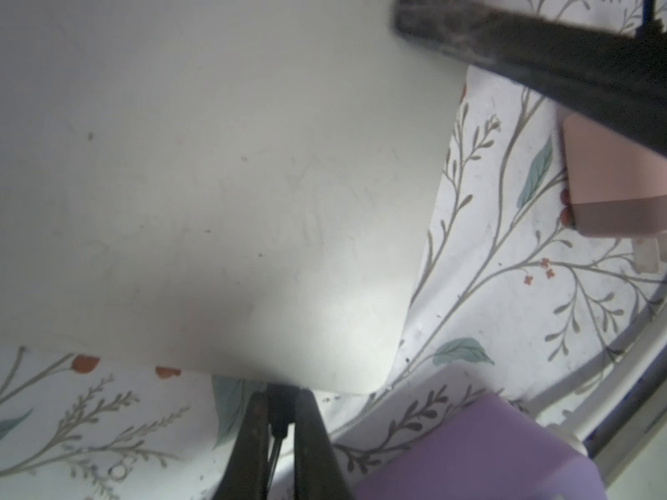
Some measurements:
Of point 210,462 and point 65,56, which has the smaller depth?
Point 65,56.
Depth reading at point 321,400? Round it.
Roughly 0.10 m.
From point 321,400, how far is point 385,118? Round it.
Roughly 0.09 m.
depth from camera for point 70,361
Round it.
Roughly 0.07 m.
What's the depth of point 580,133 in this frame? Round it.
Roughly 0.12 m.
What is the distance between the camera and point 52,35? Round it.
Roughly 0.06 m.
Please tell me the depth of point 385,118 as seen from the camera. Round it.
Roughly 0.08 m.
